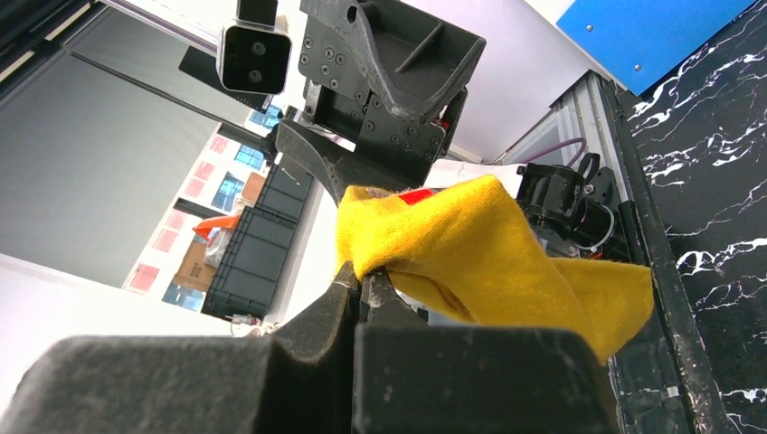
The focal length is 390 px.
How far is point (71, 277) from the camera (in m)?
2.04
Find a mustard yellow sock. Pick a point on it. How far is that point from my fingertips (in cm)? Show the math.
Where the fingertips would meet: pixel (363, 267), depth ≈ 14.9 cm
Mustard yellow sock: pixel (454, 244), depth ≈ 12.9 cm
Forward = object depth - fingertip depth = 12.9 - 14.9 = -2.0 cm
Right of the fingertips ≈ 3.1 cm
Down from the fingertips ≈ -1.0 cm
Straight-line distance = sqrt(forward^2 + right^2 + down^2) = sqrt((-2.0)^2 + 3.1^2 + (-1.0)^2) = 3.8 cm
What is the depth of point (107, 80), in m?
2.67
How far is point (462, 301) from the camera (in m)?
0.14
